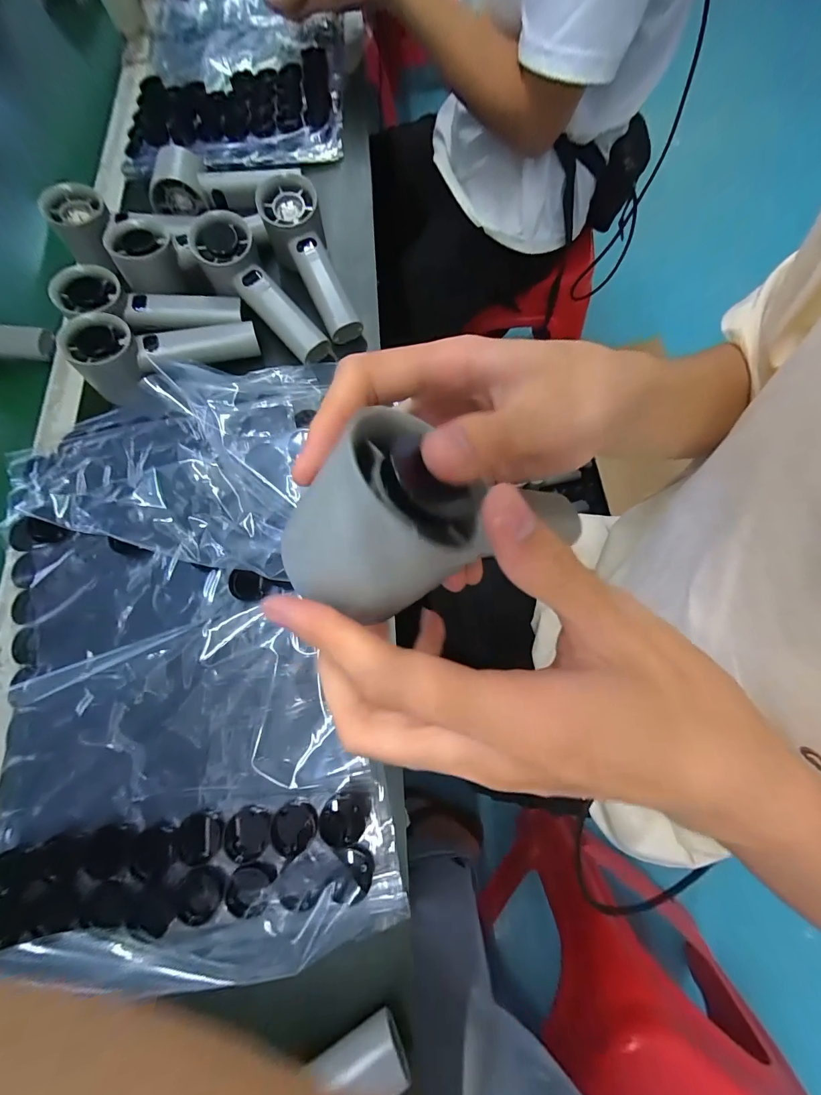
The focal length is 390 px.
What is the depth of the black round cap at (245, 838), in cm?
25.7
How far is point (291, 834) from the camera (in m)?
0.253
